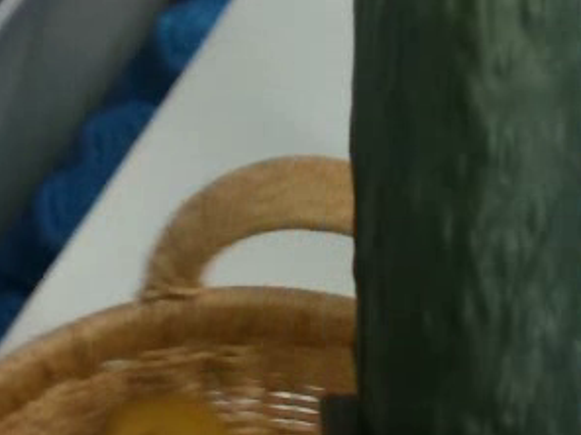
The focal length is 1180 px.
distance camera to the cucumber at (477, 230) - 13.3 centimetres
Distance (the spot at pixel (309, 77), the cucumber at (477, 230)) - 39.4 centimetres
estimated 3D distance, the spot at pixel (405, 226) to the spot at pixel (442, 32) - 2.2 centimetres
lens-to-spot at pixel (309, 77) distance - 52.1 centimetres
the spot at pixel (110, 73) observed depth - 86.0 centimetres
